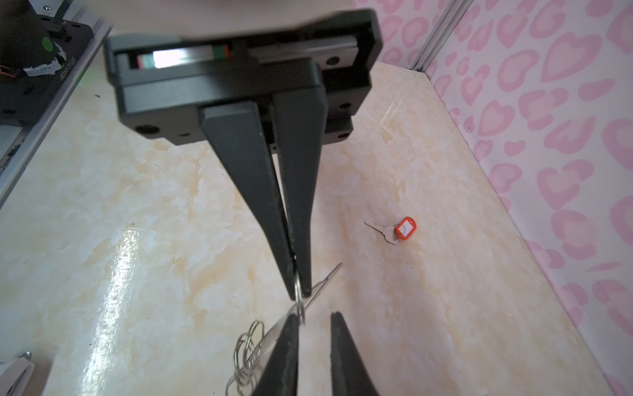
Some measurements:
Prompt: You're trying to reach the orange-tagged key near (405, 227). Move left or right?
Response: right

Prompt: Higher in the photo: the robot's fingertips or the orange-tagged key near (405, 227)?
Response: the orange-tagged key near (405, 227)

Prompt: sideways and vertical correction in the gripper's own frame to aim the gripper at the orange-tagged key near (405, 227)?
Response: 13.9 centimetres right / 9.7 centimetres down

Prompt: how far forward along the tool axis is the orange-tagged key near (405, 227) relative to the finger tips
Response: 21.4 centimetres

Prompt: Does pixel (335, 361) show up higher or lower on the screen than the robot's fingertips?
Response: lower

